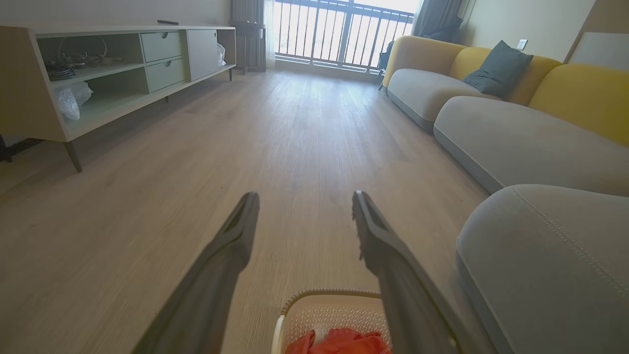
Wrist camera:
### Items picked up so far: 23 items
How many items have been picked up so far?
23 items

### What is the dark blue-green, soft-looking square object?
a cushion

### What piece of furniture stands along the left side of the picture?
a low cabinet

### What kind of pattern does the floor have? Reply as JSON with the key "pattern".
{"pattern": "wood grain"}

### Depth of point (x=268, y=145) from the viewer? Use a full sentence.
From the viewpoint of this photo, point (x=268, y=145) is 1307 mm away.

